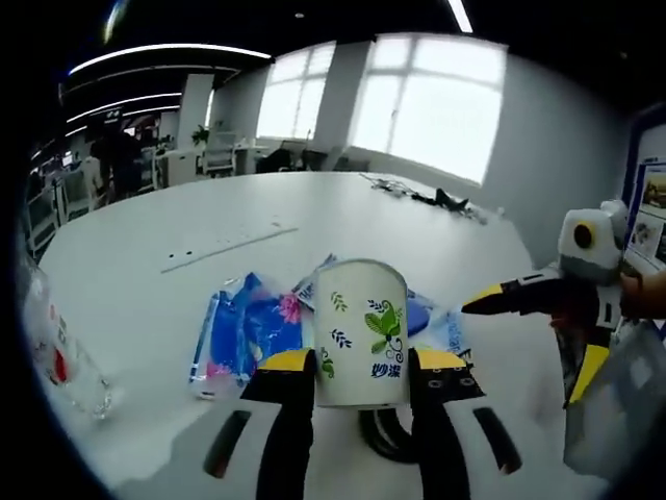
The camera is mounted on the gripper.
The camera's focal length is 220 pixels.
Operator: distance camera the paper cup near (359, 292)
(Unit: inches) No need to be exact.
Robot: I'd say 4 inches.
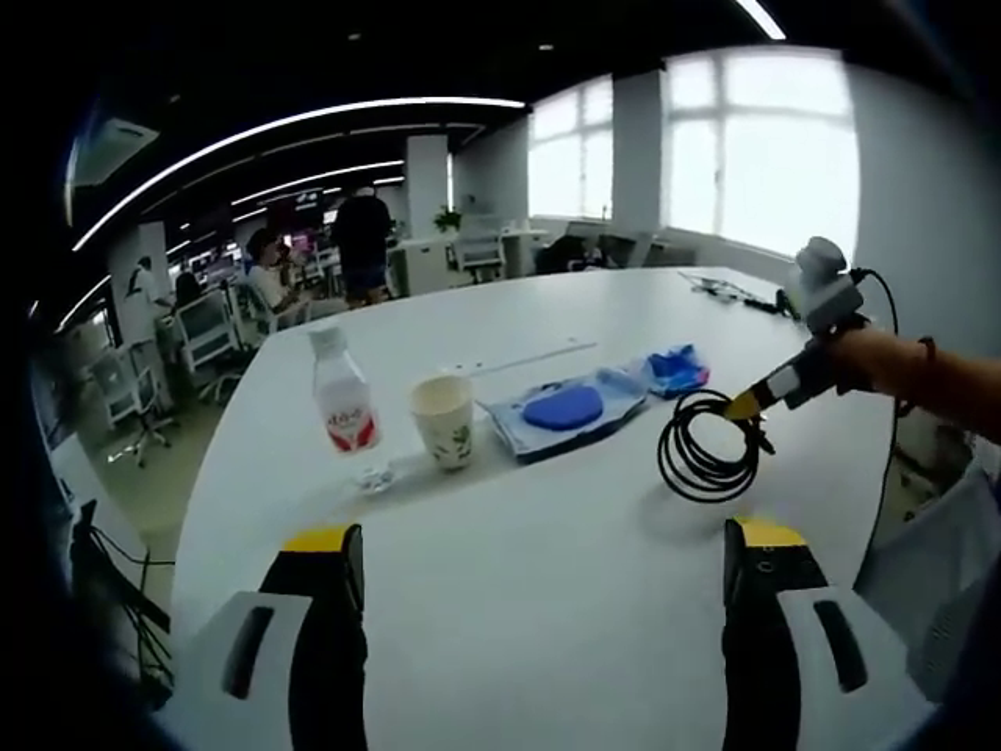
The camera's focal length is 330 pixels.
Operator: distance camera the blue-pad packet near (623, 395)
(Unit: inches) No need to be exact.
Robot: I'd say 18 inches.
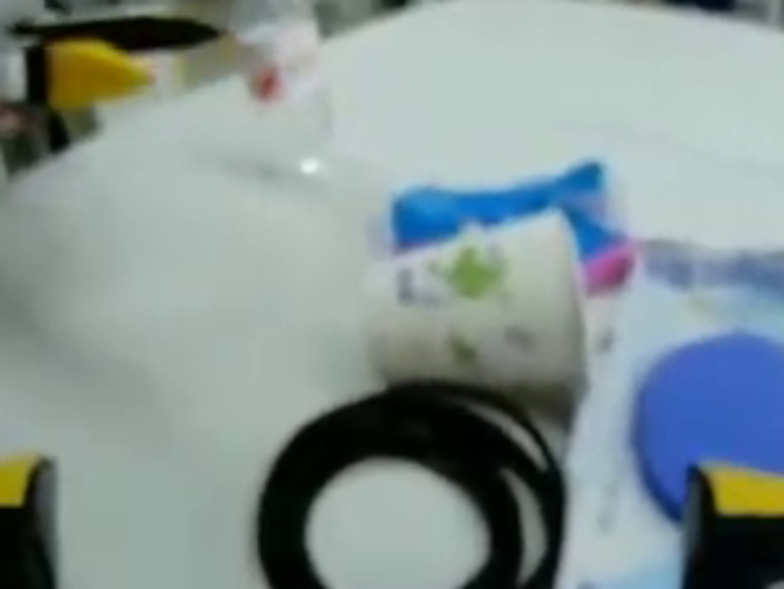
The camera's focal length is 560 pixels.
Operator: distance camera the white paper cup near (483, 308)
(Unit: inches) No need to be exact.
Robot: I'd say 8 inches.
